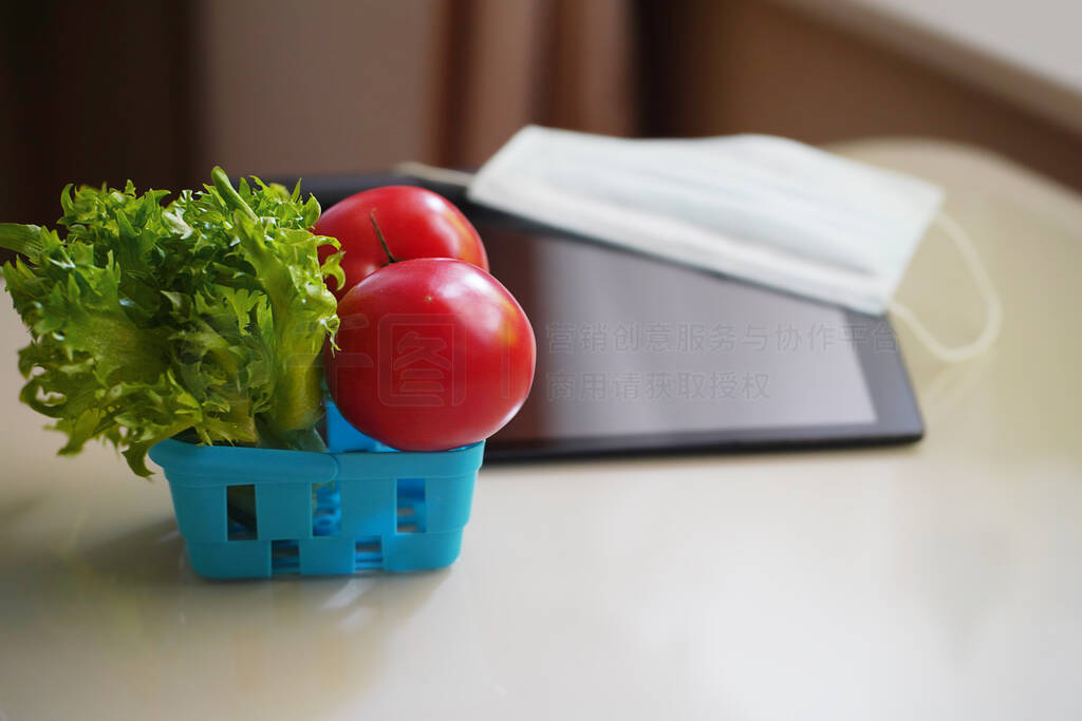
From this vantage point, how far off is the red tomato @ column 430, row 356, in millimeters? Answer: about 421mm
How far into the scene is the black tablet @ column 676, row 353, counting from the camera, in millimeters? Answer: about 562mm
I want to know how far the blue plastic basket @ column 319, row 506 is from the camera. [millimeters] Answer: about 468mm
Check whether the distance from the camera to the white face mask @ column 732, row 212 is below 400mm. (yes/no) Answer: no
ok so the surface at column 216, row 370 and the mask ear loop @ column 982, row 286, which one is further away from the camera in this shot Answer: the mask ear loop @ column 982, row 286
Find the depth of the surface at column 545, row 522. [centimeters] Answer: about 49.4cm
